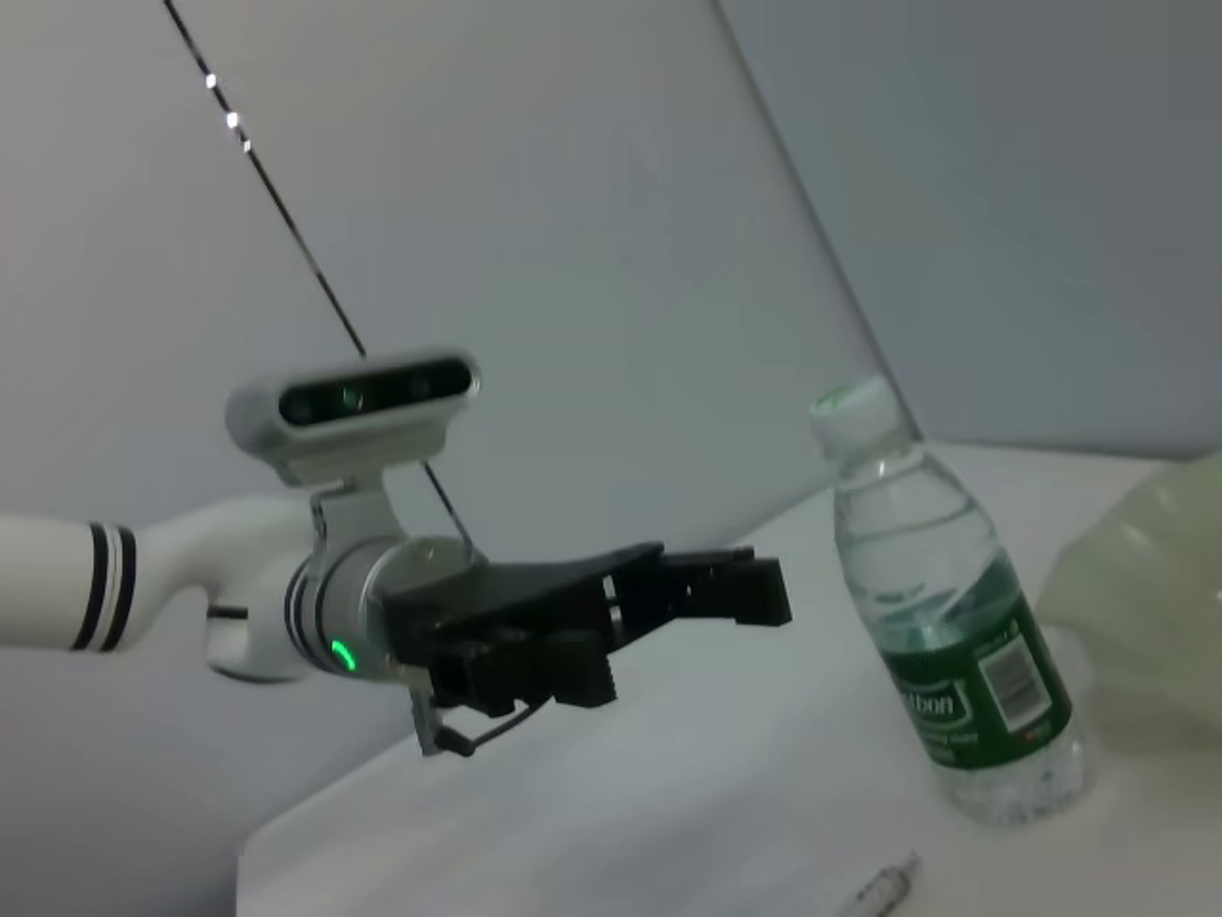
Q: Give me the range from the camera to the bottle at pixel (940,633).
a. 0.422 m
b. 0.701 m
A: a. 0.422 m
Q: Wider than 0.1 m? I mean the bottle at pixel (940,633).
a. No
b. Yes
A: a. No
Q: Please tell me how long the bottle at pixel (940,633) is.
a. 0.178 m
b. 0.298 m
A: a. 0.178 m
